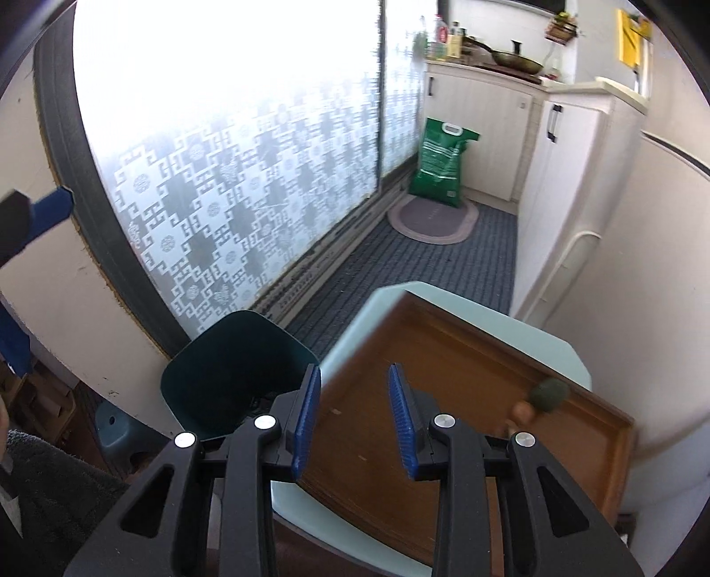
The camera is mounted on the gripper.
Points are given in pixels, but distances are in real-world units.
The distance from the spot at pixel (x=303, y=483) to the spot at pixel (x=376, y=178) is 41.8 in.
In camera coordinates, the spot at pixel (x=416, y=253) has a depth of 39.3 in.
Of the spot at pixel (x=340, y=120) and the spot at pixel (x=376, y=178), the one sitting further away is the spot at pixel (x=376, y=178).
The estimated depth of the spot at pixel (x=384, y=174) from the camera is 44.4 in.
A string stretched from the spot at pixel (x=416, y=253) to the spot at pixel (x=379, y=456) would measure 35.8 in.
The camera is separated from the spot at pixel (x=303, y=483) by 5.2 in.
The camera is separated from the spot at pixel (x=379, y=456) by 6.3 in.
From the look of it, the spot at pixel (x=201, y=381) is 17.3 in from the camera.
